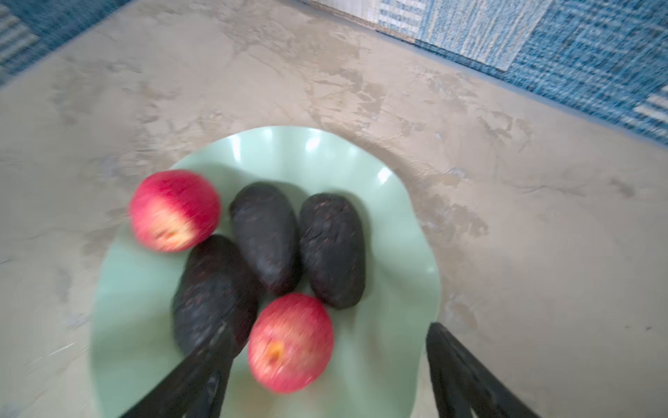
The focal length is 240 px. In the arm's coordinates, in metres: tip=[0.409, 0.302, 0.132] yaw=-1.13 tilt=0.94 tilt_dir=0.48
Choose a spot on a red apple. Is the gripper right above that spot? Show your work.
Red apple: at (291, 343)
Going straight down, the gripper lands at: (332, 337)
Gap right in the picture ≈ -0.027 m
Gap up in the picture ≈ -0.003 m
Picture right, in the arm's axes = (cos(yaw), sin(yaw)) = (cos(-1.13), sin(-1.13)) = (0.427, -0.904)
Picture up, in the arm's axes = (-sin(yaw), cos(yaw)) = (0.904, 0.427)
Move = gap right × picture right + gap up × picture up = -0.027 × (0.427, -0.904) + (-0.003) × (0.904, 0.427) = (-0.014, 0.023) m
Target = tip + move = (0.409, 0.302) + (-0.014, 0.023) = (0.395, 0.325) m
Distance to move = √((-0.014)² + 0.023²) = 0.027 m
Lined up (within 0.02 m)? 0.027 ≥ 0.02, so no
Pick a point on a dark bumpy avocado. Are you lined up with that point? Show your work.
Dark bumpy avocado: at (330, 224)
Going straight down, the gripper lands at: (332, 337)
Gap right in the picture ≈ -0.001 m
Gap up in the picture ≈ 0.071 m
Picture right, in the arm's axes = (cos(yaw), sin(yaw)) = (cos(-1.13), sin(-1.13)) = (0.427, -0.904)
Picture up, in the arm's axes = (-sin(yaw), cos(yaw)) = (0.904, 0.427)
Move = gap right × picture right + gap up × picture up = -0.001 × (0.427, -0.904) + 0.071 × (0.904, 0.427) = (0.064, 0.031) m
Target = tip + move = (0.409, 0.302) + (0.064, 0.031) = (0.473, 0.333) m
Distance to move = √(0.064² + 0.031²) = 0.071 m
Lined up (within 0.02 m)? 0.071 ≥ 0.02, so no
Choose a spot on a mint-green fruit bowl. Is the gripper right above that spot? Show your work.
Mint-green fruit bowl: at (309, 161)
Going straight down, the gripper lands at: (332, 337)
Gap right in the picture ≈ -0.020 m
Gap up in the picture ≈ 0.132 m
Picture right, in the arm's axes = (cos(yaw), sin(yaw)) = (cos(-1.13), sin(-1.13)) = (0.427, -0.904)
Picture up, in the arm's axes = (-sin(yaw), cos(yaw)) = (0.904, 0.427)
Move = gap right × picture right + gap up × picture up = -0.020 × (0.427, -0.904) + 0.132 × (0.904, 0.427) = (0.111, 0.074) m
Target = tip + move = (0.409, 0.302) + (0.111, 0.074) = (0.520, 0.376) m
Distance to move = √(0.111² + 0.074²) = 0.133 m
Lined up (within 0.02 m)? 0.133 ≥ 0.02, so no
